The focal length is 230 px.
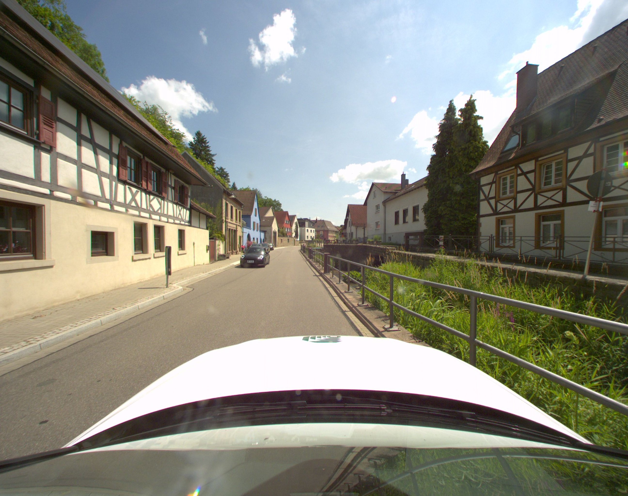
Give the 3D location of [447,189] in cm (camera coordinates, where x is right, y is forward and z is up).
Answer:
(1104, 2004, 477)

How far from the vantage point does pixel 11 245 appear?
4885 mm

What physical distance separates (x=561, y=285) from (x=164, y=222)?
14.7m

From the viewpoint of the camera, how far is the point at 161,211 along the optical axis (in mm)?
11105

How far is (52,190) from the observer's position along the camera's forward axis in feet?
18.5

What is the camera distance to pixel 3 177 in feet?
15.1

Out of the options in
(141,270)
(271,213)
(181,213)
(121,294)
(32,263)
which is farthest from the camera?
(271,213)

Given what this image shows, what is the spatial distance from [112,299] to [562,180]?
60.7 feet

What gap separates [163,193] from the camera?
1117cm

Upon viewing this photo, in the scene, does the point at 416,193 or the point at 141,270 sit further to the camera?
the point at 416,193

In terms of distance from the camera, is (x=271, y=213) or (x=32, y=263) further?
(x=271, y=213)

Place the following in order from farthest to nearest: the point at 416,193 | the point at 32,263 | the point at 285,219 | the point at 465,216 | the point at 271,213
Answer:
the point at 285,219, the point at 271,213, the point at 416,193, the point at 465,216, the point at 32,263

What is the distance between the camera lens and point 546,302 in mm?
5084

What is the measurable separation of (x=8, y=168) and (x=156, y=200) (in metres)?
6.14

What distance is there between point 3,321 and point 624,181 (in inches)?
752

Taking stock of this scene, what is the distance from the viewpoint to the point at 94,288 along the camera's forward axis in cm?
658

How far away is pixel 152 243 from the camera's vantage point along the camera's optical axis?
32.4ft

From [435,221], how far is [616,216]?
11.7 metres

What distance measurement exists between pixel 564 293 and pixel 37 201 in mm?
11917

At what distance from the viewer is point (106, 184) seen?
7.40m

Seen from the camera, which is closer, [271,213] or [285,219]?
[271,213]

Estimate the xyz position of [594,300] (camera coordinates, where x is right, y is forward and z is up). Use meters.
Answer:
(5.78, 4.93, -1.12)

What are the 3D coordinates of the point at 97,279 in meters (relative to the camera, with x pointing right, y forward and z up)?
(-6.30, 6.70, -0.93)
